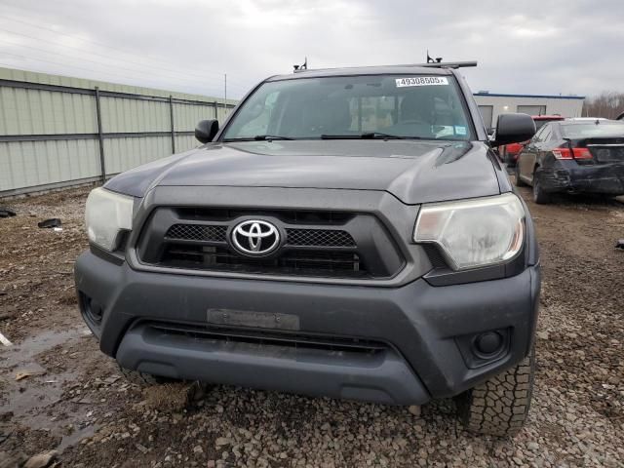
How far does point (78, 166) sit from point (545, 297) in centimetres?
993

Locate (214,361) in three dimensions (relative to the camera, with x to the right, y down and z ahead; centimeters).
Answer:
(-37, 48, 179)

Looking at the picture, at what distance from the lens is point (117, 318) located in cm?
187

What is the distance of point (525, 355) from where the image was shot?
1753mm

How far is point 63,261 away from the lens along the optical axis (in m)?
4.91

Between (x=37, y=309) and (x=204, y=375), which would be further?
(x=37, y=309)

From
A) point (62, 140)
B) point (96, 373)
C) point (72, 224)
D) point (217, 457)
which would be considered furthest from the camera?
point (62, 140)

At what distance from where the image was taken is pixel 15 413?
2.36m

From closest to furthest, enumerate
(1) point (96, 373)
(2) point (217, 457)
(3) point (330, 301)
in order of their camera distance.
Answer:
(3) point (330, 301) < (2) point (217, 457) < (1) point (96, 373)

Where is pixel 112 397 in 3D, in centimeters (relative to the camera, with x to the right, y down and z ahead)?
(-105, 86, 250)

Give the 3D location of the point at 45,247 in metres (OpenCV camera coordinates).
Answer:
(-3.10, 0.15, 5.54)

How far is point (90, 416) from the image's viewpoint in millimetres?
2330

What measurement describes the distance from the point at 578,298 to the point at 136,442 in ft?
11.4

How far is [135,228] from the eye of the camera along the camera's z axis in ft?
6.24

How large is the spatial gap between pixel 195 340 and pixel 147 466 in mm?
603

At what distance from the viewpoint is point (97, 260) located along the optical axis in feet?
6.73

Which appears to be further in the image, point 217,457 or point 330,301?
point 217,457

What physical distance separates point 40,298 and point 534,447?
3699mm

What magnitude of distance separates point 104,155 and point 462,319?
11421mm

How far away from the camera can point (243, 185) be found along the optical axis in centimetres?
181

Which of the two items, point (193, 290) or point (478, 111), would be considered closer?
point (193, 290)

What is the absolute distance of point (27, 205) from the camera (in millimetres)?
8406

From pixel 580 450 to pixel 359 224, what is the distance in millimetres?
1450
